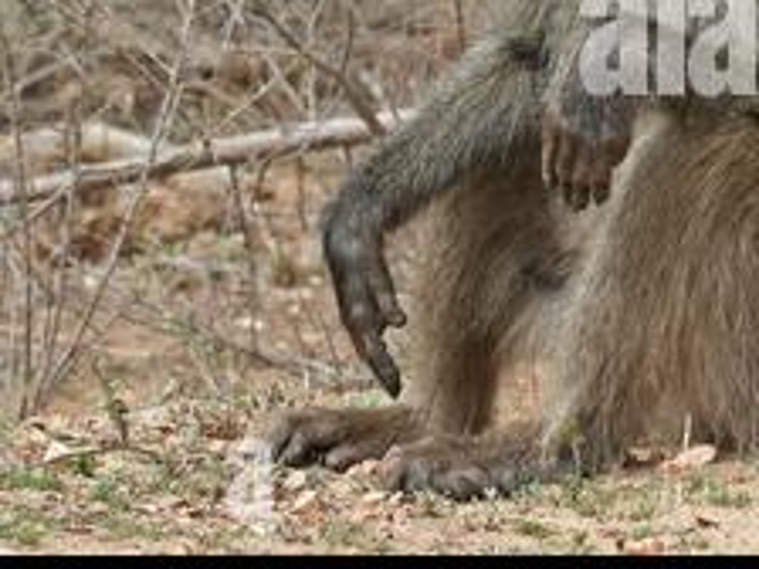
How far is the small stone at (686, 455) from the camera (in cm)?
441.4
